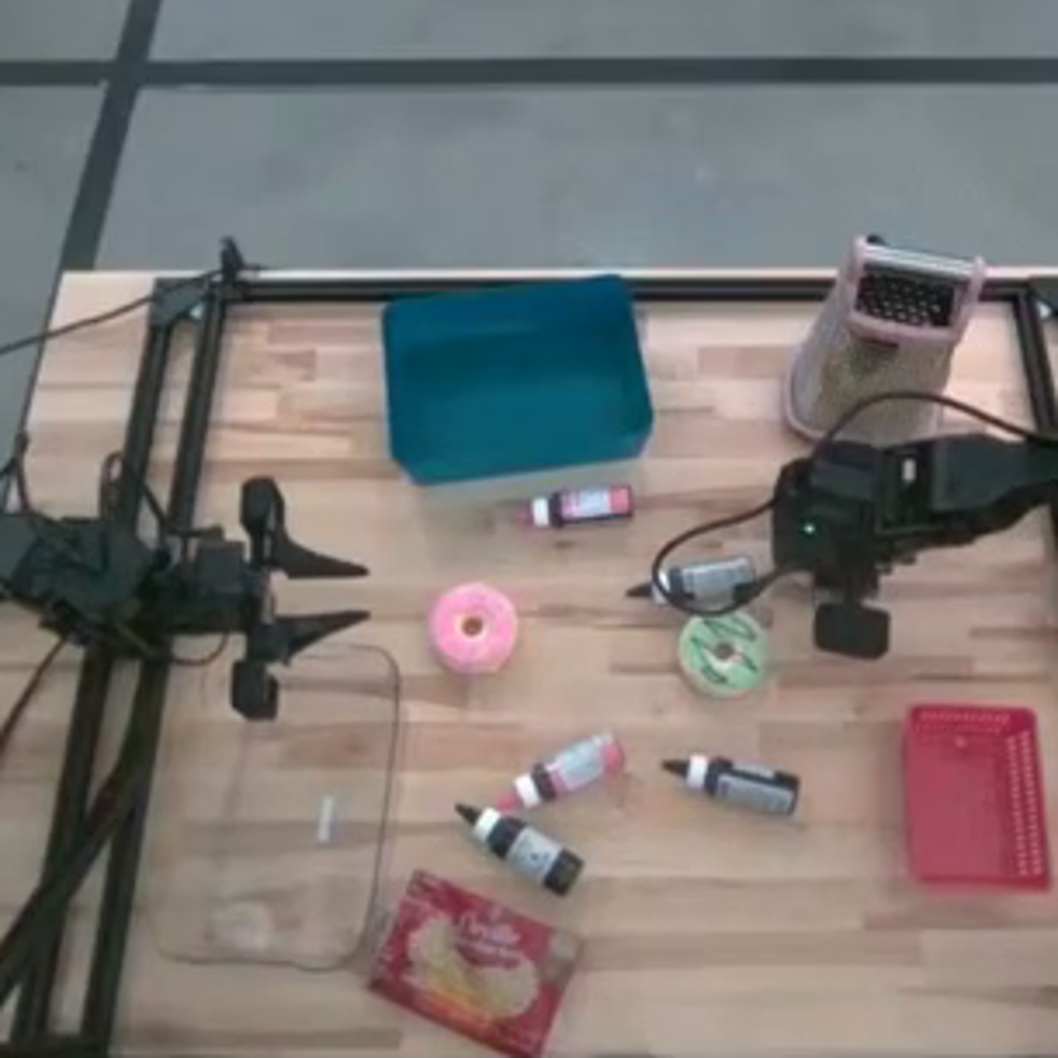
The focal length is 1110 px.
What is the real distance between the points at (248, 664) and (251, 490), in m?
0.14
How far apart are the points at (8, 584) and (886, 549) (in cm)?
68.1
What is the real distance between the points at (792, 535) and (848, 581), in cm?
7.3
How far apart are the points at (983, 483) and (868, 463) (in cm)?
21.0
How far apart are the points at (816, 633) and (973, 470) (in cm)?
22.4
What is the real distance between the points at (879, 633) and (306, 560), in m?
0.48
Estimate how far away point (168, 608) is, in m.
0.85
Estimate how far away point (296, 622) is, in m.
0.86
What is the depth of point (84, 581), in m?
0.77
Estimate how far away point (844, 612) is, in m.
0.94
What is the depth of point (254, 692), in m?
0.82
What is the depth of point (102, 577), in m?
0.78
